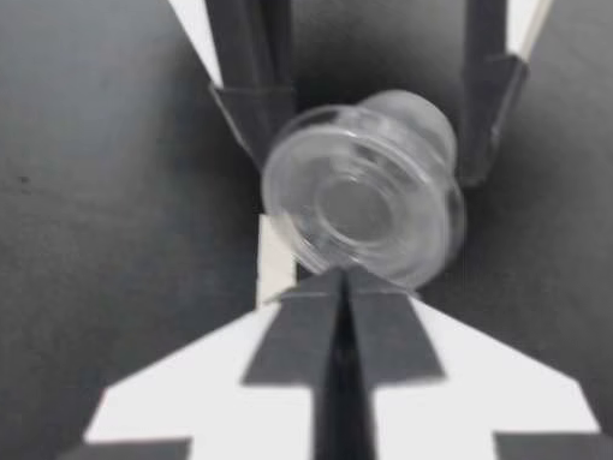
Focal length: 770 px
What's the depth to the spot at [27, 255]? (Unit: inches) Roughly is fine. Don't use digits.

eight inches

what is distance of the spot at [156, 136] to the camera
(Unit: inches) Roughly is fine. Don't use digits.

eight inches

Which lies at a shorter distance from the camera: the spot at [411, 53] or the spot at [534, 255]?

the spot at [534, 255]

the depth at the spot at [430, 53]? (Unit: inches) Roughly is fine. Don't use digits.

nine inches

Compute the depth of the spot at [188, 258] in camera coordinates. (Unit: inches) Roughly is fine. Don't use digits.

seven inches

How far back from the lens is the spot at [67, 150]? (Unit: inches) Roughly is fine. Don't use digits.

eight inches

